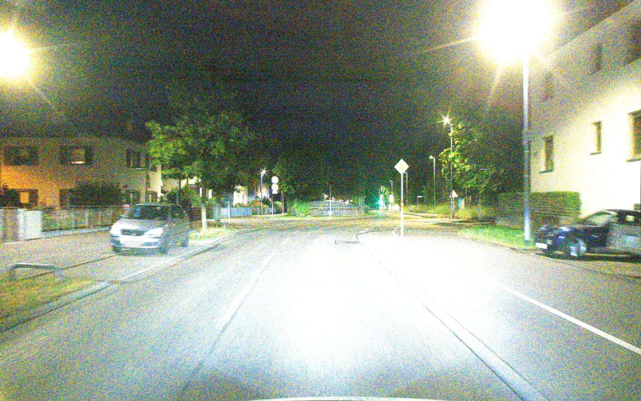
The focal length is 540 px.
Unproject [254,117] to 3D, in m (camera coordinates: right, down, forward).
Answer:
(-4.37, -4.65, 32.88)

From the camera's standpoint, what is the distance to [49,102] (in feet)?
130

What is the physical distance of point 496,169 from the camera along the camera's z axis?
1816 inches

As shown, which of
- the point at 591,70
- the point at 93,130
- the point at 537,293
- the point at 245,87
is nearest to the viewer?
the point at 537,293

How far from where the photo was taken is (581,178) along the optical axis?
67.0 feet

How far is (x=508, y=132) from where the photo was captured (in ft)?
145

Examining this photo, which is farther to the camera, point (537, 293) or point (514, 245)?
point (514, 245)

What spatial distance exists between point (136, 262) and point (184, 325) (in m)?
7.79

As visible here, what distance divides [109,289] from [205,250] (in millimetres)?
7791

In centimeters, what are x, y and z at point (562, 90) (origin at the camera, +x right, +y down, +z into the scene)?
(961, -413, 2187)

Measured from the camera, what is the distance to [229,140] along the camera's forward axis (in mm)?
24886

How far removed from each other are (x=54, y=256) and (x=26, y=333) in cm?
911

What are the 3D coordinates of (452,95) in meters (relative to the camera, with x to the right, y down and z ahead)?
(9.50, -7.30, 40.43)

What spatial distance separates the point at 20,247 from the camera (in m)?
17.4

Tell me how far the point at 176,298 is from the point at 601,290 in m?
6.70

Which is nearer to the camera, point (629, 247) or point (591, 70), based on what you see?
point (629, 247)

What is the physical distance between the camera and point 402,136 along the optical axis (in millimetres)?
21638

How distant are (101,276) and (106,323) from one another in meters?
4.56

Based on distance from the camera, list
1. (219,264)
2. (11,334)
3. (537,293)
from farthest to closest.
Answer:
1. (219,264)
2. (537,293)
3. (11,334)

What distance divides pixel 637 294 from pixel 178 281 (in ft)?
25.6

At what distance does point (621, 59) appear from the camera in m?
17.7

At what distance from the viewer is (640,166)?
1663 cm

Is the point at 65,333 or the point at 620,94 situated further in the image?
the point at 620,94
